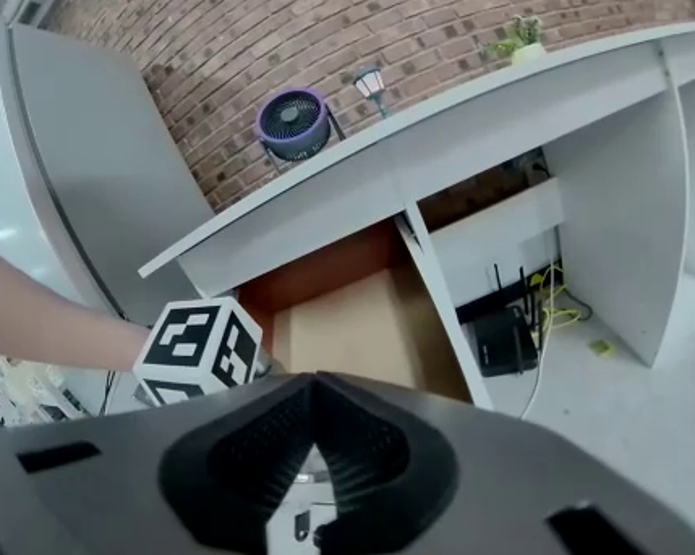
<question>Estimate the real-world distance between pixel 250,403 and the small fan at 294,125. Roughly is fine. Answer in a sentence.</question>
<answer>From pixel 250,403 to the small fan at 294,125 it is 50 cm.</answer>
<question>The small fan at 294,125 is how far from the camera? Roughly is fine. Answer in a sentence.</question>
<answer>From where the picture was taken, the small fan at 294,125 is about 43 cm away.</answer>
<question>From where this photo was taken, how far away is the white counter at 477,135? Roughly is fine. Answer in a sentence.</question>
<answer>The photo places the white counter at 477,135 at a depth of 23 cm.</answer>
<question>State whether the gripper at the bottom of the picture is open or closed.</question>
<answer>The gripper's jaws are open at the near end, but their tips are together.</answer>
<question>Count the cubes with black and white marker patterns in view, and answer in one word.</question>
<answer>One</answer>
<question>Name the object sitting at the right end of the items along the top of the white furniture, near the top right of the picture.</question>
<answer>a potted plant</answer>
